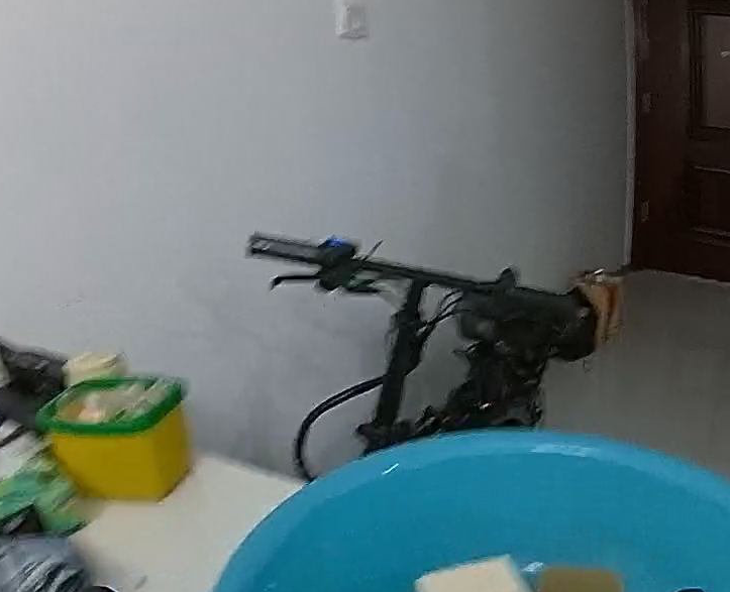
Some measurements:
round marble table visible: 0
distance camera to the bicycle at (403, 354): 0.92m
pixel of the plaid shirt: not found
